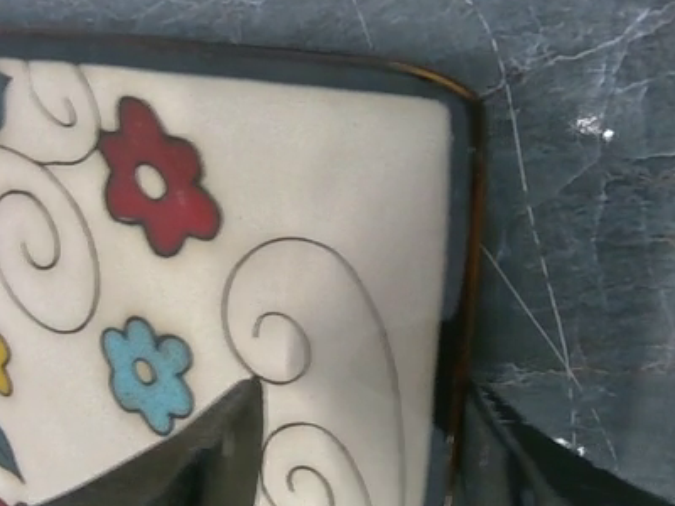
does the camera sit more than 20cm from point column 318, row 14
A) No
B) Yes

A

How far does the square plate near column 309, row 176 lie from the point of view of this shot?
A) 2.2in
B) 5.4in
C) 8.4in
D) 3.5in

B

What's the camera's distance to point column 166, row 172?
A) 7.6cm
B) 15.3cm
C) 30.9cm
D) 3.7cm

B

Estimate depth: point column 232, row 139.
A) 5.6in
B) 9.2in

A

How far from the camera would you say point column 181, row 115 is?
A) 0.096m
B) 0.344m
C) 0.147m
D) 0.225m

C

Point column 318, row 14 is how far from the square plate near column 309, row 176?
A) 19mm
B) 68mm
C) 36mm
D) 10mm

C

